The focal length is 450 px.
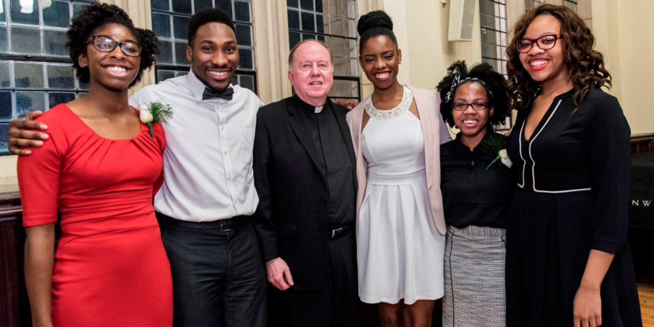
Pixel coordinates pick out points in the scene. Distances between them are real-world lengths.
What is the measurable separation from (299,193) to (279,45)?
7.26 feet

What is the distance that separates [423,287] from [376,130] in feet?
2.61

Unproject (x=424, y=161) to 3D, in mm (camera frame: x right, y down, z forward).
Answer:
(478, -9, 2232)

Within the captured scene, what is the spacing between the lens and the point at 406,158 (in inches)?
86.9

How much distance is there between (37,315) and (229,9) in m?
2.99

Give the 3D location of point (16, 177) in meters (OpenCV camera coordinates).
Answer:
(-1.81, 0.08, 2.64)

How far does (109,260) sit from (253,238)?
0.64m

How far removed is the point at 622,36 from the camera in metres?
7.74

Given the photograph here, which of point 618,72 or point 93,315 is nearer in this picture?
point 93,315

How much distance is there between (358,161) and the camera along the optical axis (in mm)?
2242

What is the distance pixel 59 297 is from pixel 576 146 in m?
1.86

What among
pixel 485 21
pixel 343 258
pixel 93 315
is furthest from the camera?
pixel 485 21

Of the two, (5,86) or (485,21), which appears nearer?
(5,86)

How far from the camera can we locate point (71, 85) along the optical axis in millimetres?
3018

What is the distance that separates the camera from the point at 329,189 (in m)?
2.10

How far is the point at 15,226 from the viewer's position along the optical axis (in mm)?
1752

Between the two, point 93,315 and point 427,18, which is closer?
point 93,315

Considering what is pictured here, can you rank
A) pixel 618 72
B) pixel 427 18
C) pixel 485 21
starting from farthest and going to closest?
pixel 618 72
pixel 485 21
pixel 427 18

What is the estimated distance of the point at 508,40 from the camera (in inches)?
232

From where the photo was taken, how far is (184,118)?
190 cm

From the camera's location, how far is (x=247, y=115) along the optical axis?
2.07 m

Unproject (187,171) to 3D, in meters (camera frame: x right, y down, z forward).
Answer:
(-0.57, 0.03, 1.85)

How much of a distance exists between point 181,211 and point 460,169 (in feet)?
4.19
